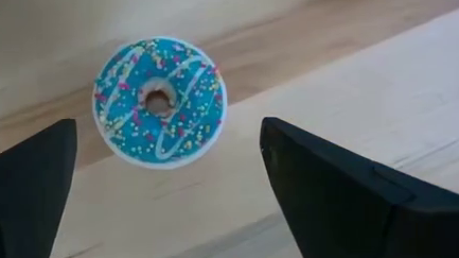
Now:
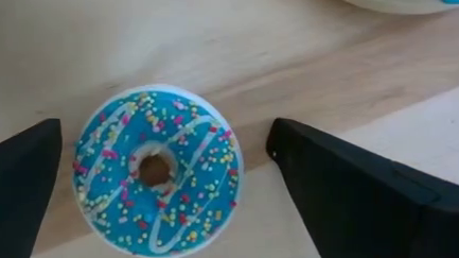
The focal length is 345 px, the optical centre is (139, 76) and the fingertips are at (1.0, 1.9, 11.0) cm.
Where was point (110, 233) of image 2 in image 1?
[125, 145]
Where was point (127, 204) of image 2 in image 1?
[138, 123]
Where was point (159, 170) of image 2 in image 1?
[161, 102]
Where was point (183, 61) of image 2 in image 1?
[178, 19]
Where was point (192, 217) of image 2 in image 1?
[188, 130]
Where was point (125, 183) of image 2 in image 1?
[136, 108]
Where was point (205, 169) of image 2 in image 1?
[197, 95]
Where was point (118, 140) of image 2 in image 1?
[130, 75]
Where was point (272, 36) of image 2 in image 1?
out of view
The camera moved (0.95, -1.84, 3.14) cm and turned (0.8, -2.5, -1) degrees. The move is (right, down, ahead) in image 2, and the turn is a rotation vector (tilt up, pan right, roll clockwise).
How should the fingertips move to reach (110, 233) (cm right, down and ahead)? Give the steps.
In image 1: (125, 145)
Lens distortion: small
Without the rotation = (125, 145) rotated by (-0.8, 2.5, 1) degrees = (139, 150)
Disparity in y = 150 - 233 = -83 px
Pixels from centre = 150 - 76 = 74 px
Depth = (focal length * move down - pixels from centre * move ahead) / disparity = (345 * (-1.84) - 74 * 3.14) / (-83) = (-634.8 - 232.36) / (-83) = -867.16 / (-83) = 10.4 cm
Right of the camera = (x - centre x) * depth / focal length = (110 - 139) * 10.4 / 345 = -0.9 cm
Down from the camera = (y - centre y) * depth / focal length = (233 - 76) * 10.4 / 345 = 4.7 cm
Offset = (right, down, depth) - fingertips = (-0.9, 4.7, 10.4) - (1.0, 1.9, 11.0) = (-1.9, 2.8, -0.6) cm
Between the fingers? no
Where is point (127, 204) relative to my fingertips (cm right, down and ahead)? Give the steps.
In image 1: (138, 123)
Lens distortion: small
Without the rotation = (138, 123) rotated by (-0.8, 2.5, 1) degrees = (152, 128)
Disparity in y = 128 - 204 = -76 px
Pixels from centre = 128 - 76 = 52 px
Depth = (focal length * move down - pixels from centre * move ahead) / disparity = (345 * (-1.84) - 52 * 3.14) / (-76) = (-634.8 - 163.28) / (-76) = -798.08 / (-76) = 10.5 cm
Right of the camera = (x - centre x) * depth / focal length = (127 - 139) * 10.5 / 345 = -0.4 cm
Down from the camera = (y - centre y) * depth / focal length = (204 - 76) * 10.5 / 345 = 3.9 cm
Offset = (right, down, depth) - fingertips = (-0.4, 3.9, 10.5) - (1.0, 1.9, 11.0) = (-1.4, 2.0, -0.5) cm
Between the fingers? maybe
